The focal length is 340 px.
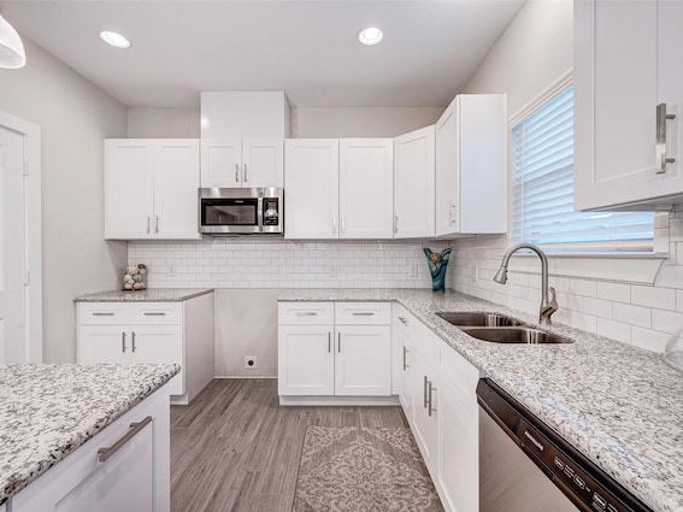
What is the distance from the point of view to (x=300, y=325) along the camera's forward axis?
2761mm

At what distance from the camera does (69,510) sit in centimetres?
66

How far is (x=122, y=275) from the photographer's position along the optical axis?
331 centimetres

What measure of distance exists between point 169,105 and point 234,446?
3179mm

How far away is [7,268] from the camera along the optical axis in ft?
6.97

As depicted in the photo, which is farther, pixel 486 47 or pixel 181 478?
pixel 486 47

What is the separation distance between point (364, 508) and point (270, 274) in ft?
7.27

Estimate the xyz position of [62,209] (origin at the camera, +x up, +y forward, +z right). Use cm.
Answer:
(36, 257, -215)

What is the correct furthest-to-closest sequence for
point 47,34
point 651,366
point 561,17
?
point 47,34 > point 561,17 > point 651,366

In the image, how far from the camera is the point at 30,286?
2277mm

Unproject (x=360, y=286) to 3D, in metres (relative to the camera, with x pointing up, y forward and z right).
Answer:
(-0.30, 3.40, 0.19)

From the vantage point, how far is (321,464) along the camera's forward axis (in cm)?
202

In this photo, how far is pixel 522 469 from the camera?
34.2 inches

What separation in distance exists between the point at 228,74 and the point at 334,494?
3.09m

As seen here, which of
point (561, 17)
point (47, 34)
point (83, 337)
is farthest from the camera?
point (83, 337)

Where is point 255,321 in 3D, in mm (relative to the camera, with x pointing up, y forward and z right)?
(-663, 3416, -872)

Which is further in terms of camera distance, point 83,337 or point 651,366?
point 83,337

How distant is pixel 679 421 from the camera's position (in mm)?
700

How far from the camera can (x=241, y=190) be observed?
118 inches

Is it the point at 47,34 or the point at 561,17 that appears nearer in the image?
the point at 561,17

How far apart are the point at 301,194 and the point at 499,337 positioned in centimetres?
201

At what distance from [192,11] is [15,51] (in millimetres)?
1234

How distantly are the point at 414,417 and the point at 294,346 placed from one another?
1091mm
